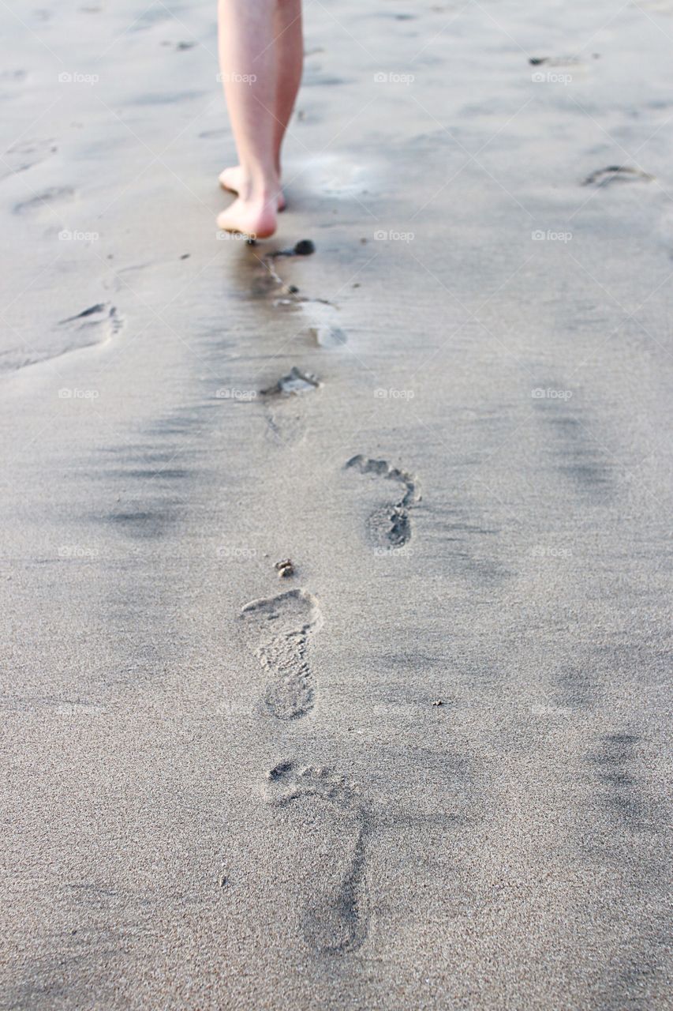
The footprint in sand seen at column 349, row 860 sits 114.5 cm from the camera.
